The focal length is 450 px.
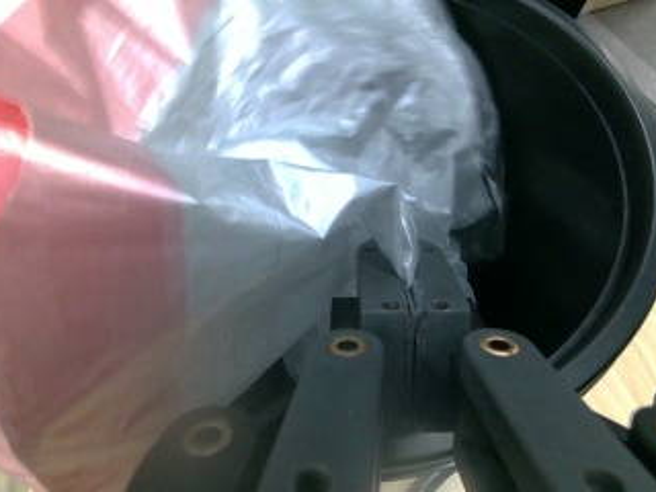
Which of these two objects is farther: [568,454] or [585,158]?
[585,158]

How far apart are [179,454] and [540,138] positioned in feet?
0.736

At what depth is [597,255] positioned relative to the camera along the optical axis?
176 mm

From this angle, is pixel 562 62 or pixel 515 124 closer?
pixel 562 62

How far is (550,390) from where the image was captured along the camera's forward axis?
0.195 feet

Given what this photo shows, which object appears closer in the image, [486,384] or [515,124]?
[486,384]

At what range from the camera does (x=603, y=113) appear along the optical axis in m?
0.185

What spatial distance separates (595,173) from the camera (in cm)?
18.5

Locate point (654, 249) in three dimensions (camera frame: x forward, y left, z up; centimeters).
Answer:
(14.0, -10.8, -0.1)

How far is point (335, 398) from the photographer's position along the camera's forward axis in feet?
0.197

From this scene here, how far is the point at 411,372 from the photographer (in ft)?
0.275

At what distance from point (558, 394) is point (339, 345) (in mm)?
33

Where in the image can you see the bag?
(179, 203)

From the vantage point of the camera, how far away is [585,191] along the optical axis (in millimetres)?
191

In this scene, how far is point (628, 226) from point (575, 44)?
0.303ft

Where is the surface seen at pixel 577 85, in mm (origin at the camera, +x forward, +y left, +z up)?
(198, -115, 74)

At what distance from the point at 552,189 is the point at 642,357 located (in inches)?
10.92

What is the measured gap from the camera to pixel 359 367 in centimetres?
6.5
